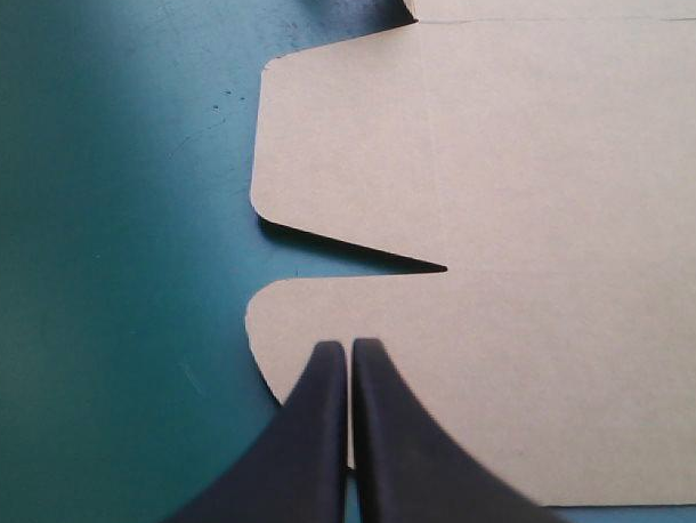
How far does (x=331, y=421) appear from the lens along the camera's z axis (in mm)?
86

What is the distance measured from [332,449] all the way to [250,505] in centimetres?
1.7

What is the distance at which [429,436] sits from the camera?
0.266 ft

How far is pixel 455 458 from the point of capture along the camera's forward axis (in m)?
0.076

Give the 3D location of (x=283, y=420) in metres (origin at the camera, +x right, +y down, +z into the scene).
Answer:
(-0.010, 0.024, 0.086)

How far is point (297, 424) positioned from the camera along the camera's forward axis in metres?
0.085

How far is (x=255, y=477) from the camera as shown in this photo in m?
0.071

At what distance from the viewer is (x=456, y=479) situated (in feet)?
0.230

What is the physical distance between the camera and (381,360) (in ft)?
0.348

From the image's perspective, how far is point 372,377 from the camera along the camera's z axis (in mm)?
99

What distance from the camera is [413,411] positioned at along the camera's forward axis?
8.8cm

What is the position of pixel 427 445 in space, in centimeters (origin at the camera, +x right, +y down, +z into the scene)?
(1.1, 2.5, 7.9)

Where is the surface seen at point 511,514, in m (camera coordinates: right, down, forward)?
(0.017, 0.027, 0.062)
